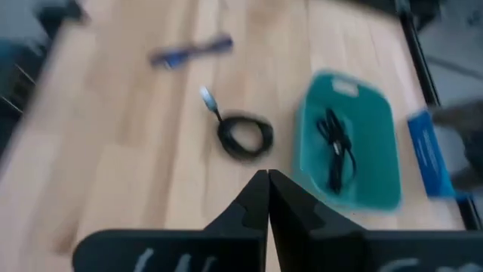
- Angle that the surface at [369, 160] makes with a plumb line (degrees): 10
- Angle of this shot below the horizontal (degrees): 61
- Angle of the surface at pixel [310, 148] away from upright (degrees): 89
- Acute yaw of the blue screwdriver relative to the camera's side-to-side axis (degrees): 34
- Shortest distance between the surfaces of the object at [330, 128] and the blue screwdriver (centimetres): 19.6
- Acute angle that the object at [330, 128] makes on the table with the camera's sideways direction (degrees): 88
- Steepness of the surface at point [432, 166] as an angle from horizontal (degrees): 87
